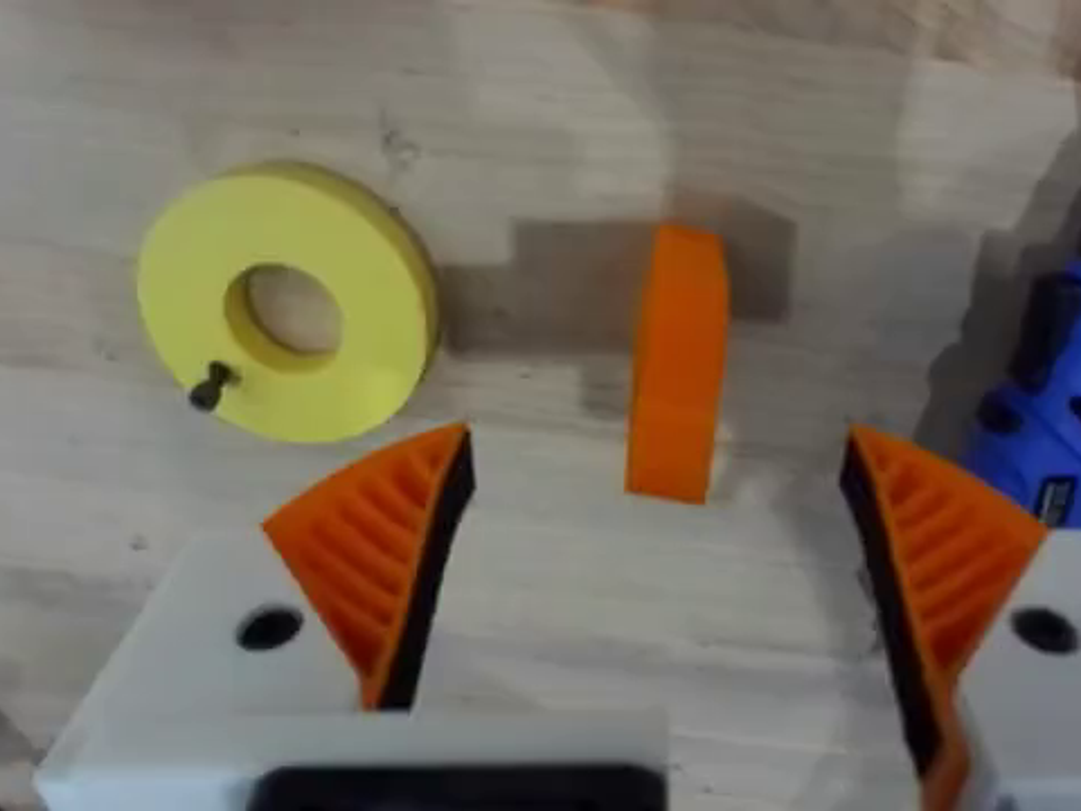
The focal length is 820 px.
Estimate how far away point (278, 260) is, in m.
0.246
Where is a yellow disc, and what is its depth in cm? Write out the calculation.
Position in the image: (280, 212)
Endpoints: (184, 197), (396, 408)
Span in the image = √((396 - 184)² + (408 - 197)²) = 299 px
True span ≈ 8.7 cm
Depth = focal length × true span / span in the image = 820 × 8.7 / 299 = 23.9 cm
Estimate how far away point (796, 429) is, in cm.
29.0
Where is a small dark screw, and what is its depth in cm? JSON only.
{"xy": [206, 393], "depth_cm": 25.4}
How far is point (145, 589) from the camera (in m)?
0.331
